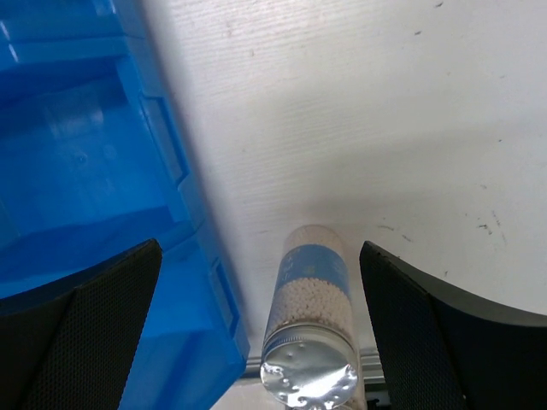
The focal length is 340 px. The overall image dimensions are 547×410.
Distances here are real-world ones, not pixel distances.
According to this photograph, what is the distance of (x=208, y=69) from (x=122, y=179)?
0.135m

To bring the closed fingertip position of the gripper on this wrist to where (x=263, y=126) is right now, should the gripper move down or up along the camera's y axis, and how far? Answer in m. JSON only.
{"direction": "up", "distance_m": 0.089}

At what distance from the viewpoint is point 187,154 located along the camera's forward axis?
308mm

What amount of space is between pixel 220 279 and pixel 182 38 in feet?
0.690

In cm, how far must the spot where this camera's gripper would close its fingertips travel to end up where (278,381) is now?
9.4

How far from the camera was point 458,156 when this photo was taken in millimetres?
280

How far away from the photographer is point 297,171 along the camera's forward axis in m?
0.302

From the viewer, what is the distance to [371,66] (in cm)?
26.3

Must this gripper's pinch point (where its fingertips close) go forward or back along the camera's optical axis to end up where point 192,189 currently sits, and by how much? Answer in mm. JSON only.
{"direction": "forward", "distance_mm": 137}

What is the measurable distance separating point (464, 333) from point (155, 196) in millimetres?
301

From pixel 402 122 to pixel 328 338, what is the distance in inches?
7.32

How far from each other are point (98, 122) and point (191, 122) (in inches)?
3.44

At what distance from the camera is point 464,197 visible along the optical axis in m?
0.292

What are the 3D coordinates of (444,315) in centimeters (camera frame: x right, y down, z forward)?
(3.9, 2.4, 7.6)

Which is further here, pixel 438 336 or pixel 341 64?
pixel 341 64

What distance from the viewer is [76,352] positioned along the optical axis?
0.087 metres

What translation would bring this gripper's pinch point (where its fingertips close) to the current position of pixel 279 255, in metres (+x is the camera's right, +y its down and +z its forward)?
(0.012, 0.029, 0.187)

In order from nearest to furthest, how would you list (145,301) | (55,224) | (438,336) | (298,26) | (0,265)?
1. (438,336)
2. (145,301)
3. (298,26)
4. (0,265)
5. (55,224)

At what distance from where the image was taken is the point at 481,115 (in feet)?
0.873

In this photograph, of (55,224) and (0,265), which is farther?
(55,224)

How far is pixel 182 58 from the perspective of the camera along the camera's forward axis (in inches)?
10.94

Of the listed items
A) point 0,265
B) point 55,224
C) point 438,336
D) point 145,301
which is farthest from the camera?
point 55,224

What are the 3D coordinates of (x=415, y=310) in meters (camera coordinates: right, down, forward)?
(0.039, 0.028, 0.091)

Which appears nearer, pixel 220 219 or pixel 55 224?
pixel 220 219

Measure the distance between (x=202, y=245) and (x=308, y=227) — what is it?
0.324ft

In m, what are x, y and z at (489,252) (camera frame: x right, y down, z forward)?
(0.200, 0.039, 0.307)

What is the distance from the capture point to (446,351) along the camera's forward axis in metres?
0.075
